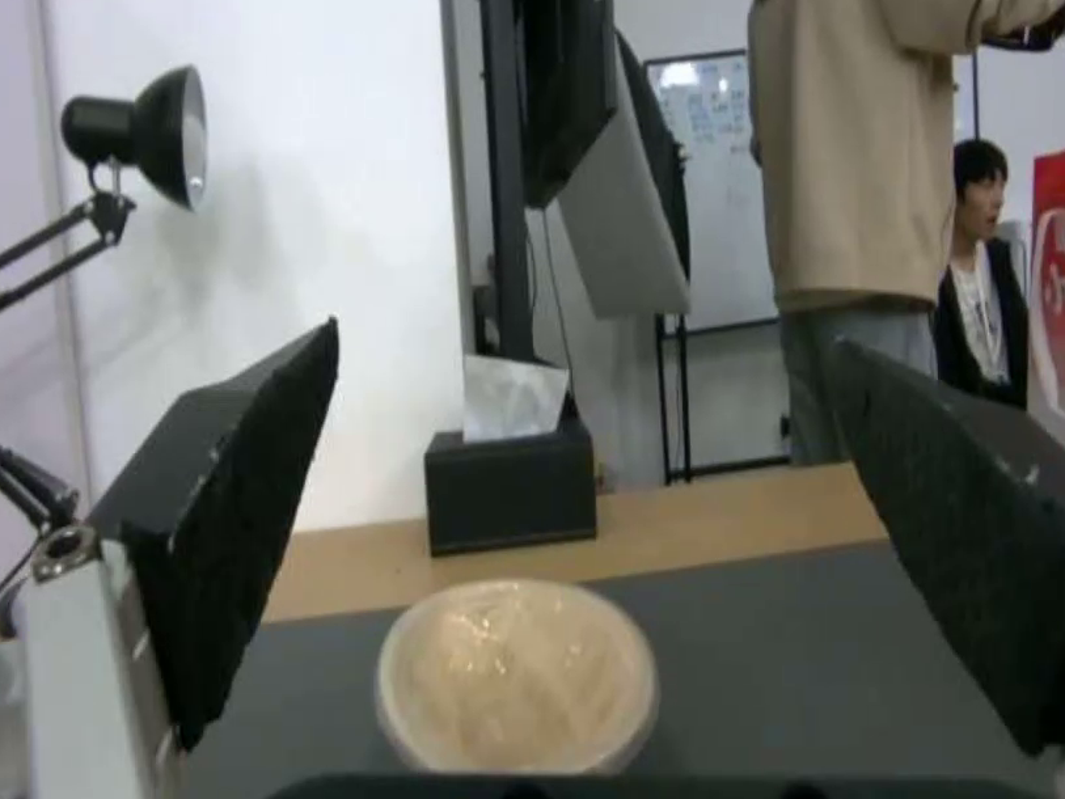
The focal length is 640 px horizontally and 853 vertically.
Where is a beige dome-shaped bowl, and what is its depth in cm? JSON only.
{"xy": [508, 677], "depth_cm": 42.3}
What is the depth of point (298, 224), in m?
0.88
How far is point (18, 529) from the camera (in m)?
0.84
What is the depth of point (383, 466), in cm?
89.8
